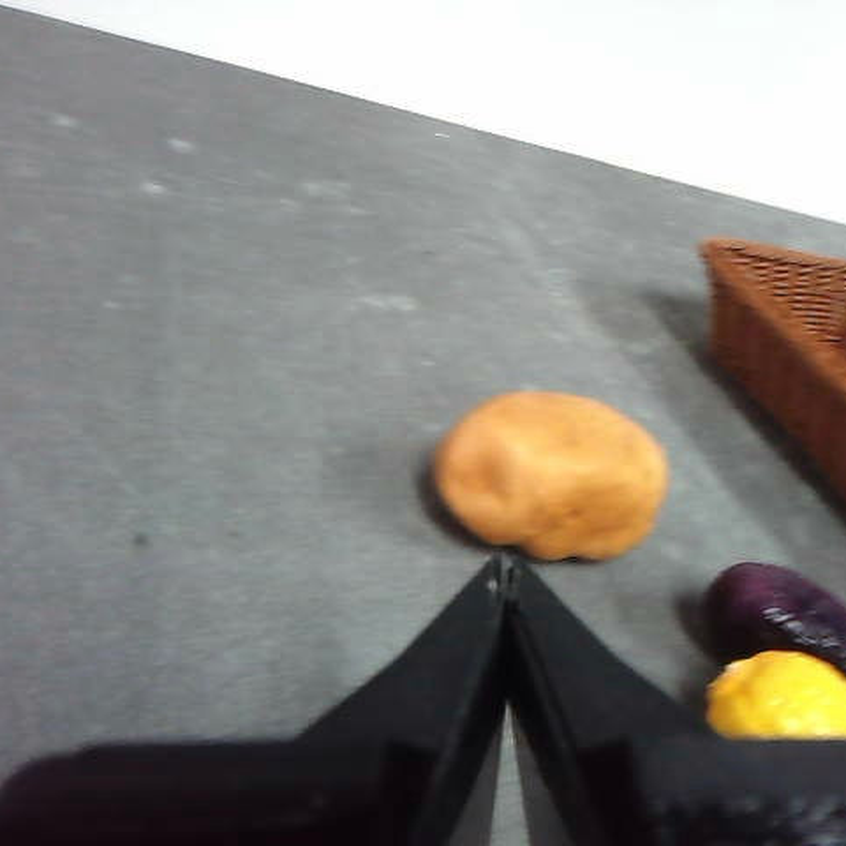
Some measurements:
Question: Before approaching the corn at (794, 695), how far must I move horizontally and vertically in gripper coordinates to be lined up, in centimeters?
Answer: right: 8.9 centimeters, down: 9.3 centimeters

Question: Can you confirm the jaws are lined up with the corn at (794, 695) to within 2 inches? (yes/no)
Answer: no

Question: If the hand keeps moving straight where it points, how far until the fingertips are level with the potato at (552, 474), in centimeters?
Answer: 13.3 centimeters

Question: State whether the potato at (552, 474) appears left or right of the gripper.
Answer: right

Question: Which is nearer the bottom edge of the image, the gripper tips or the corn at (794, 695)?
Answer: the corn at (794, 695)

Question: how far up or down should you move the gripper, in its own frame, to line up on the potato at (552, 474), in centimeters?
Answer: down: 3.9 centimeters

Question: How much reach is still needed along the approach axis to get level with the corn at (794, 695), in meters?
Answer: 0.087 meters

